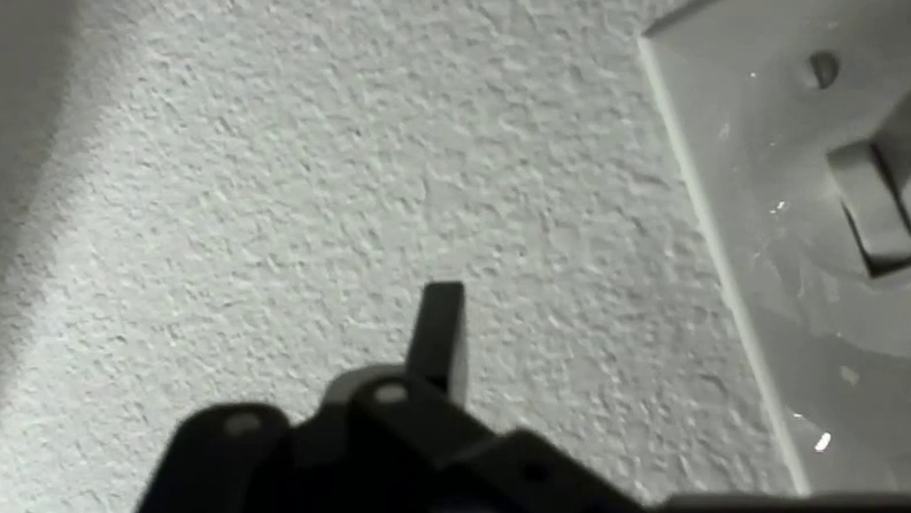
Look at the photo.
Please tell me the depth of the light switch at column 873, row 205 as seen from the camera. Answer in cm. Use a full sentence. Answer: From the viewpoint of this photo, the light switch at column 873, row 205 is 16.5 cm away.
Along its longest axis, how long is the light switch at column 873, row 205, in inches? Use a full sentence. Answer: The physical length of the light switch at column 873, row 205 comes to roughly 1.0 in.
